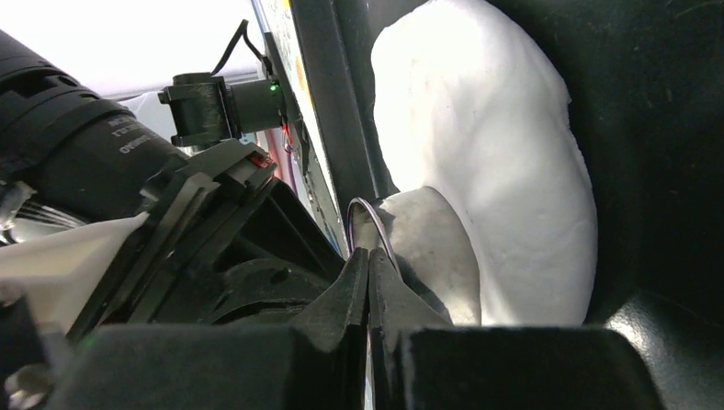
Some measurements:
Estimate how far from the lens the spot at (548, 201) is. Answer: about 9.1 cm
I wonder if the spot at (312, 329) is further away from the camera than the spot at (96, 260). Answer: no
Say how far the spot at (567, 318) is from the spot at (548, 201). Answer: about 3.1 cm
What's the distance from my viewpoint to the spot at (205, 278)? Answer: about 11.2 cm
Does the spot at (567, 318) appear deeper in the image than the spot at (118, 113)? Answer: no
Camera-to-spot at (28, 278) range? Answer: about 9.3 cm
